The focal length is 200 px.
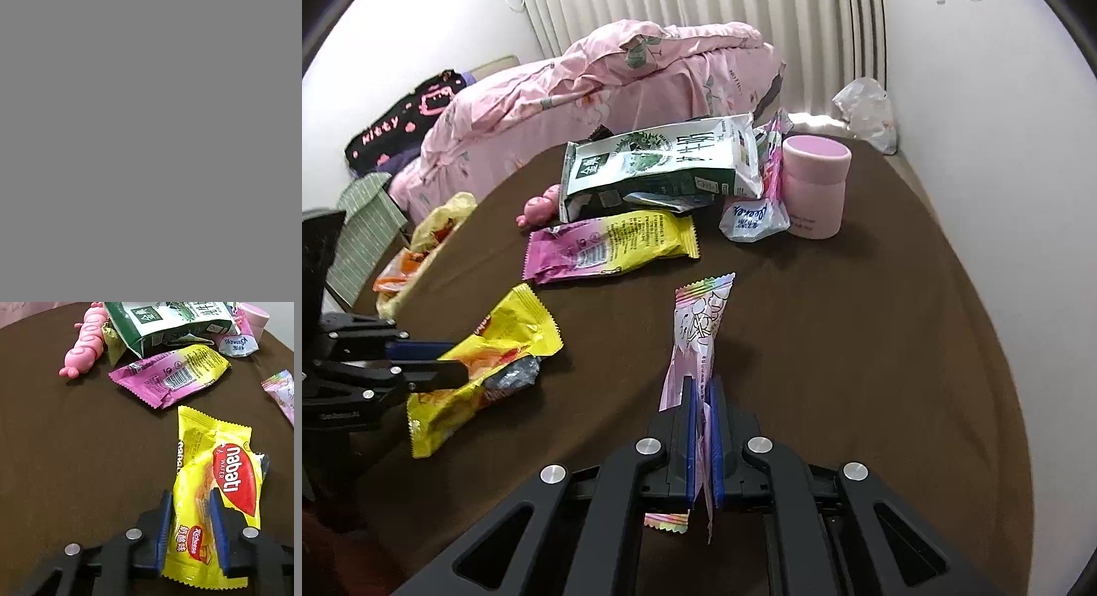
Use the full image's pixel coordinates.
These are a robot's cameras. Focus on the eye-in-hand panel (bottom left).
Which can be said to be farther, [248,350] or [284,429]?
[248,350]

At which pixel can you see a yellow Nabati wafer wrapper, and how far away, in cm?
(217,474), 12.5 cm

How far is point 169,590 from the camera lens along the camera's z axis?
9.8cm

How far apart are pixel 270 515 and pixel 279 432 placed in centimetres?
8.8

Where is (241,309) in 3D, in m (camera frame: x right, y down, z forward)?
(0.119, -0.196, 0.207)

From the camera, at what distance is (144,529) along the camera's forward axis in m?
0.086

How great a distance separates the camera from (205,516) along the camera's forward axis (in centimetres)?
10.8

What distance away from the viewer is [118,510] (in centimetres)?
12.4

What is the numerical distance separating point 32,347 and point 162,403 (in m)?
0.210

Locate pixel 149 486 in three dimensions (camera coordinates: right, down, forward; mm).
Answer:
(1, 25, 134)

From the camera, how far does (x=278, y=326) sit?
2.002ft

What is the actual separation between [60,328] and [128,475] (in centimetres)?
25.7

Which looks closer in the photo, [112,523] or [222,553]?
[222,553]

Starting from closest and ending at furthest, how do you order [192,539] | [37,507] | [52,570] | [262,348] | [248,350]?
[52,570] → [192,539] → [37,507] → [248,350] → [262,348]

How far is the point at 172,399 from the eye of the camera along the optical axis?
0.168 meters

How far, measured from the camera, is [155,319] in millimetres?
173

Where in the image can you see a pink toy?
[86,343]

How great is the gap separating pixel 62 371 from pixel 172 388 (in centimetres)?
10.8

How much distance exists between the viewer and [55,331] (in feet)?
0.795
